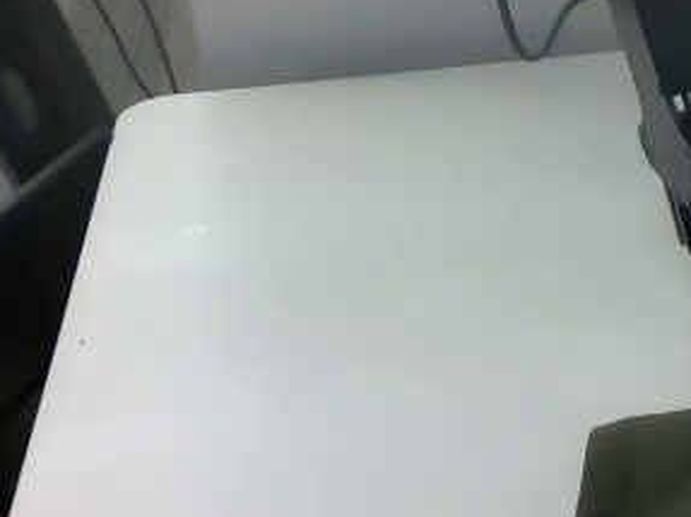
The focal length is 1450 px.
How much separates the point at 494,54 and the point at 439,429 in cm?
36.5

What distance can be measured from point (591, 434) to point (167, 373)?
0.553ft

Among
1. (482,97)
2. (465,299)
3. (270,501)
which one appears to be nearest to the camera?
(270,501)

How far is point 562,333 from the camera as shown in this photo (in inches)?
22.28

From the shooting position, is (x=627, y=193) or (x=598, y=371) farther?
(x=627, y=193)

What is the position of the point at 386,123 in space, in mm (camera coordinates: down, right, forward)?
(-70, 21, 755)

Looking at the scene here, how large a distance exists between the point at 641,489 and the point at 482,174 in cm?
25.1

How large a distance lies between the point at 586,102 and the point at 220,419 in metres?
0.31

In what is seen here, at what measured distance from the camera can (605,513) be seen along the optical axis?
1.526ft

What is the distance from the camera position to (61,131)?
6.018 feet

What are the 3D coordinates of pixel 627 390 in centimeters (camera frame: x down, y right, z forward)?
(4.8, 10.3, 52.8)

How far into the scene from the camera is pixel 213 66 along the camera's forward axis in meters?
0.85

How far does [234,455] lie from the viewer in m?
0.52

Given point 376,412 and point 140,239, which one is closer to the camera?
point 376,412

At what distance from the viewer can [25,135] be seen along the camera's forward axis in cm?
181.2

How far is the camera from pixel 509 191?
67.5cm

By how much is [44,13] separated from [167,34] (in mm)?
211

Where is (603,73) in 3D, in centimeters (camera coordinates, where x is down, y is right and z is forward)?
(-10.1, 14.1, 78.9)

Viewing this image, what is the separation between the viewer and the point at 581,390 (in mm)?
531

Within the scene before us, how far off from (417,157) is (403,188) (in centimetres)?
3.3

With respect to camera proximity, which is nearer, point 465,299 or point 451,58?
point 465,299

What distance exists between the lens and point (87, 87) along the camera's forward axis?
1.89 metres

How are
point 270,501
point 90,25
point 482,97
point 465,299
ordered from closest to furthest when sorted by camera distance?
1. point 270,501
2. point 465,299
3. point 482,97
4. point 90,25
